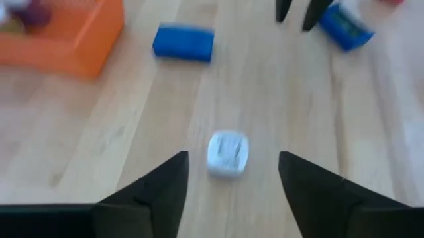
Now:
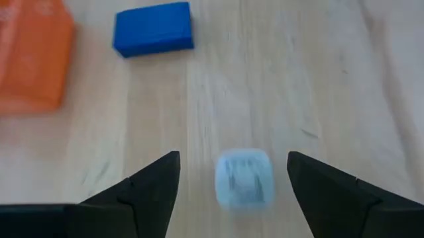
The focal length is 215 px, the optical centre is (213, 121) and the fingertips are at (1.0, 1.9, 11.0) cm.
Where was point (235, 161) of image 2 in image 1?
[224, 137]
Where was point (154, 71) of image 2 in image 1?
[176, 73]
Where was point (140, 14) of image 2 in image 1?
[178, 31]
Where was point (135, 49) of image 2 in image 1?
[168, 52]
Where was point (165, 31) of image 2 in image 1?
[193, 47]
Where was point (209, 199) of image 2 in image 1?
[197, 170]
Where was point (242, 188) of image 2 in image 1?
[225, 156]
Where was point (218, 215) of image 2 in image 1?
[204, 180]
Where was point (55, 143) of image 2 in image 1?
[84, 104]
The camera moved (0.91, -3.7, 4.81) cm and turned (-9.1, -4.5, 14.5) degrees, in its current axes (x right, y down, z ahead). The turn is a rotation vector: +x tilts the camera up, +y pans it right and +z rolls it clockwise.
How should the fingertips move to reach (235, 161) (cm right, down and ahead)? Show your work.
Match in image 1: (224, 137)
Lens distortion: small
Without the rotation = (224, 137) rotated by (9.1, 4.5, -14.5) degrees = (240, 98)
Parallax in y = 98 - 161 = -63 px
Pixels from centre = 98 - 121 = -23 px
Depth = (focal length * move down - pixels from centre * move ahead) / parallax = (215 * (-3.7) - (-23) * 4.81) / (-63) = (-795.5 - (-110.63)) / (-63) = -684.87 / (-63) = 10.9 cm
Right of the camera = (x - centre x) * depth / focal length = (235 - 213) * 10.9 / 215 = 1.1 cm
Down from the camera = (y - centre y) * depth / focal length = (161 - 121) * 10.9 / 215 = 2.0 cm
Offset = (right, down, depth) - fingertips = (1.1, 2.0, 10.9) - (1.0, 1.9, 11.0) = (0.1, 0.1, -0.1) cm
Between the fingers? yes
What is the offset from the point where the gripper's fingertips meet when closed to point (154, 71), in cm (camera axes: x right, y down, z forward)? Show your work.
Match in image 1: (176, 73)
Lens distortion: small
Without the rotation = (176, 73) rotated by (9.1, 4.5, -14.5) degrees = (176, 46)
Parallax in y = 46 - 71 = -25 px
Pixels from centre = 46 - 121 = -75 px
Depth = (focal length * move down - pixels from centre * move ahead) / parallax = (215 * (-3.7) - (-75) * 4.81) / (-25) = (-795.5 - (-360.75)) / (-25) = -434.75 / (-25) = 17.4 cm
Right of the camera = (x - centre x) * depth / focal length = (154 - 213) * 17.4 / 215 = -4.8 cm
Down from the camera = (y - centre y) * depth / focal length = (71 - 121) * 17.4 / 215 = -4.0 cm
Offset = (right, down, depth) - fingertips = (-4.8, -4.0, 17.4) - (1.0, 1.9, 11.0) = (-5.8, -5.9, 6.4) cm
Between the fingers? no
